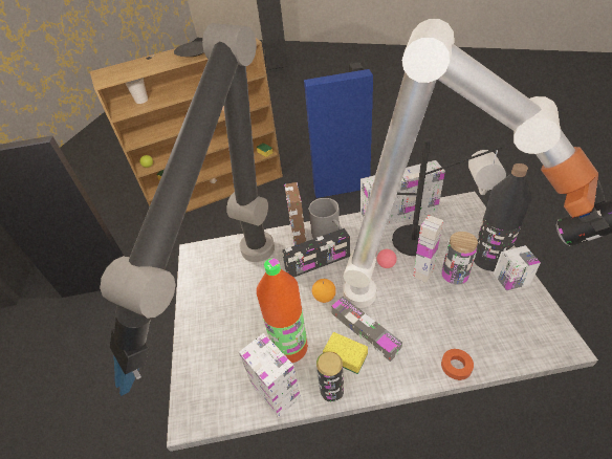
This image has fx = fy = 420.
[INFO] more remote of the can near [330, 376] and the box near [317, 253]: the box
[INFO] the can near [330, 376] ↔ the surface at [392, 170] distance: 418 mm
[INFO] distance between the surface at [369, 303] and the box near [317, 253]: 194 mm
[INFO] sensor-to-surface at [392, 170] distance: 764 mm
